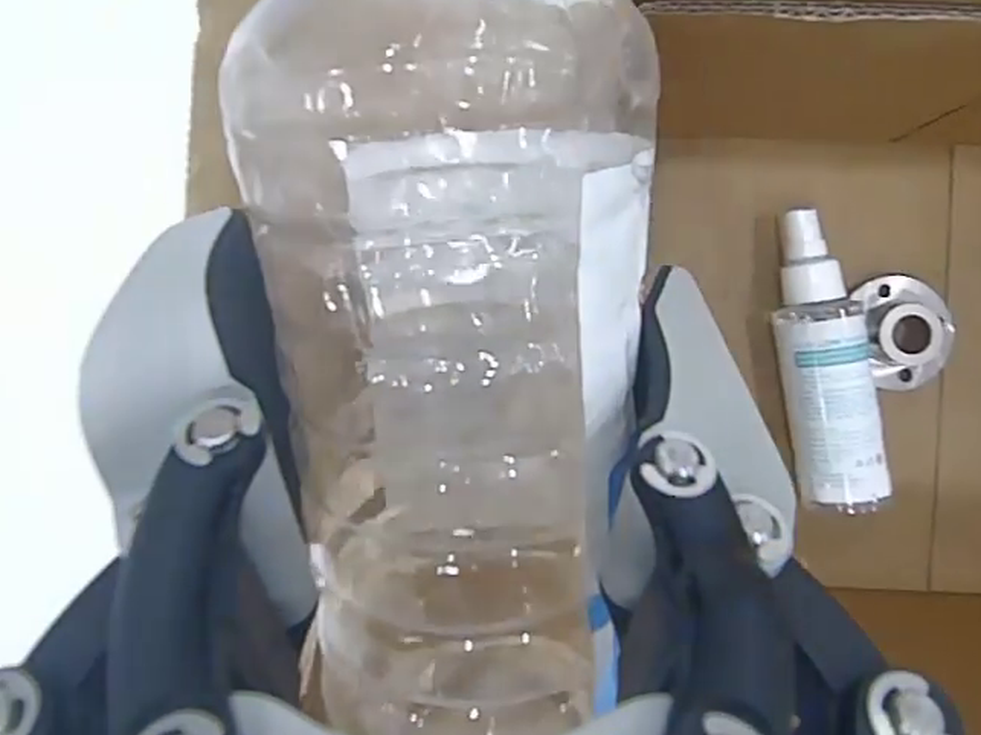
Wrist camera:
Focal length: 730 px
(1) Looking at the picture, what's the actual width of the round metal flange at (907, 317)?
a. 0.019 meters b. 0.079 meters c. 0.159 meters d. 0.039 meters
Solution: d.
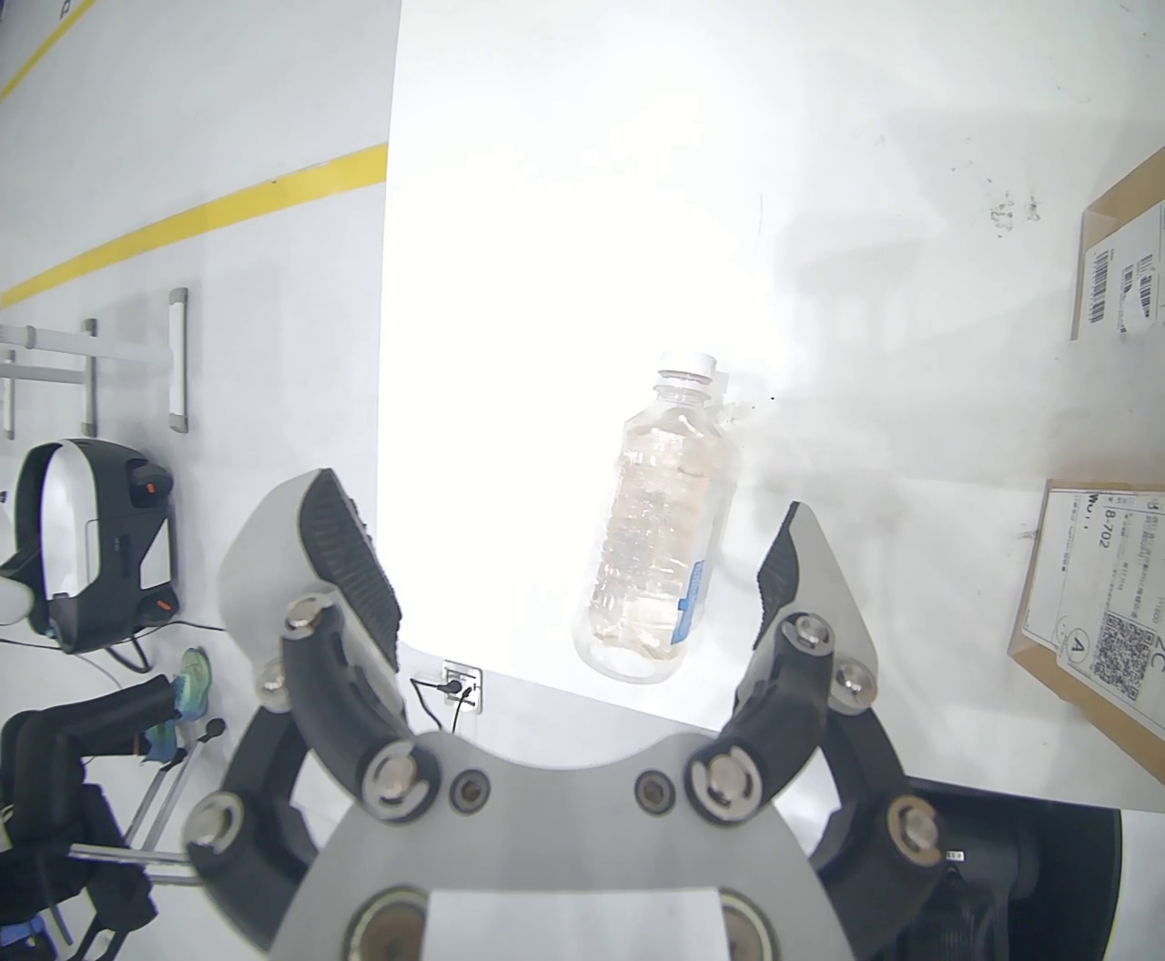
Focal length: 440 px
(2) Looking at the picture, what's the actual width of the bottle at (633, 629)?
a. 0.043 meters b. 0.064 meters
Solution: b.
